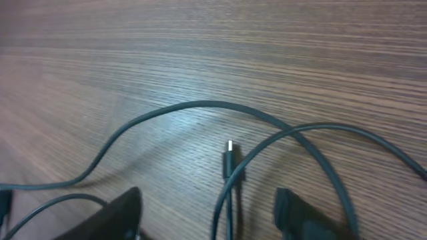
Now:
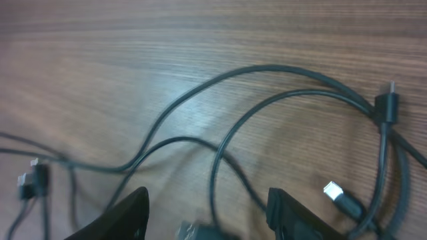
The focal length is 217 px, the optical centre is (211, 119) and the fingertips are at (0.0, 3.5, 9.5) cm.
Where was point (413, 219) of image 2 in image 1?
out of view
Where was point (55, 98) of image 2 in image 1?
[30, 115]
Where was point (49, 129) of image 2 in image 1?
[20, 147]
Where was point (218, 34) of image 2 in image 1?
[190, 60]
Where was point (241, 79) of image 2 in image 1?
[208, 109]
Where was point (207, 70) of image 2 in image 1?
[176, 97]
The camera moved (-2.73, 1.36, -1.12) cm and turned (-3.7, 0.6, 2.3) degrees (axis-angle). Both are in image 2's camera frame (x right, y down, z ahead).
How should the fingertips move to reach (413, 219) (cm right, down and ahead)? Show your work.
Same point in image 1: out of view, so can't triangulate
Depth ≈ 11.0 cm
Right of the camera = (x - centre x) × depth / focal length = (413 - 211) × 11.0 / 217 = 10.2 cm
Down from the camera = (y - centre y) × depth / focal length = (219 - 119) × 11.0 / 217 = 5.1 cm
From the fingertips = (right, down, depth) - fingertips = (10.2, 5.1, 11.0) - (0.0, 3.5, 9.5) = (10.2, 1.6, 1.5) cm
Is that point where the fingertips would close? no
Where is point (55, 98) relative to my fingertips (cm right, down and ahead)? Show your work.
Same point in image 1: (30, 115)
Lens distortion: small
Without the rotation = (30, 115) rotated by (3.7, -0.6, -2.3) degrees = (25, 108)
Parallax in x = 25 - 55 = -30 px
Pixels from centre = 25 - 211 = -186 px
Depth = (focal length × move right - pixels from centre × move ahead) / parallax = (217 × (-2.73) - (-186) × (-1.12)) / (-30) = (-592.41 - 208.32) / (-30) = -800.73 / (-30) = 26.7 cm
Right of the camera ≈ -19.4 cm
Down from the camera ≈ -2.6 cm
From the fingertips = (right, down, depth) - fingertips = (-19.4, -2.6, 26.7) - (0.0, 3.5, 9.5) = (-19.4, -6.1, 17.2) cm
Is that point where the fingertips would close? no
